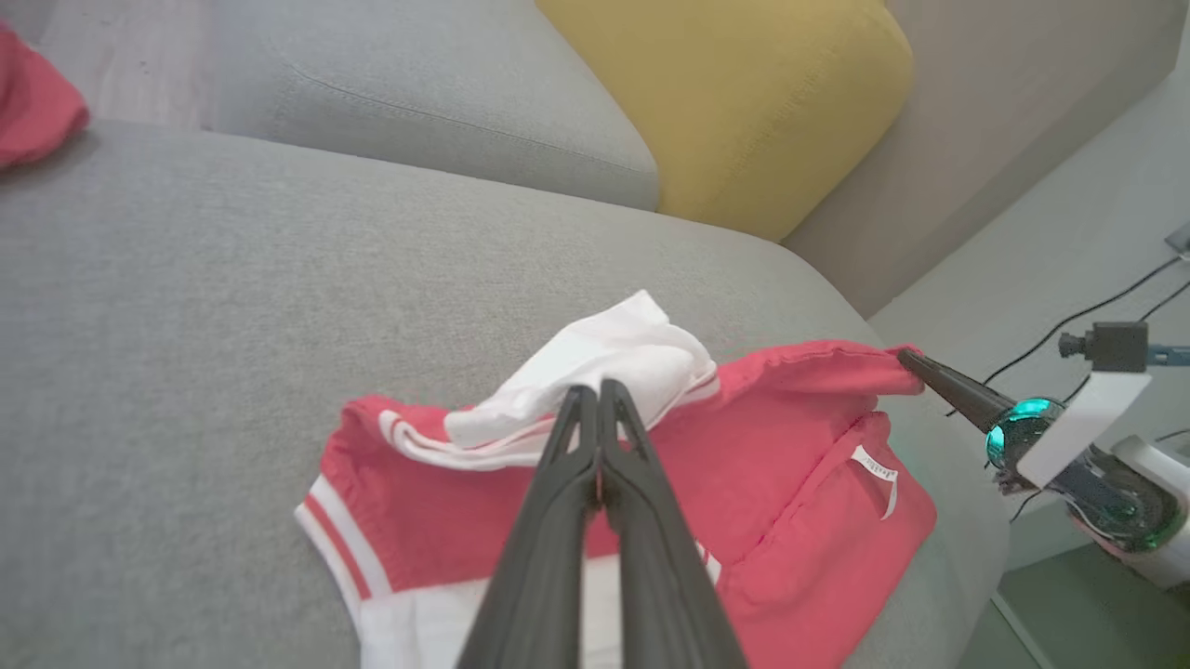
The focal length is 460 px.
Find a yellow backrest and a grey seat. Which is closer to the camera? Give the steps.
Yellow backrest: at (758, 85), depth ≈ 65.7 cm
Grey seat: at (443, 85), depth ≈ 49.7 cm
Comparison: 49.7 < 65.7
Closer to the camera: grey seat
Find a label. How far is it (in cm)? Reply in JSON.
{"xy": [878, 470], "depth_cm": 33.9}
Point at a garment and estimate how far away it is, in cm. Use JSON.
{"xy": [807, 537], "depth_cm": 25.9}
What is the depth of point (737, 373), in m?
0.26
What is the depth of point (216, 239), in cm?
21.0
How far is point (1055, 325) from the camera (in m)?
0.81
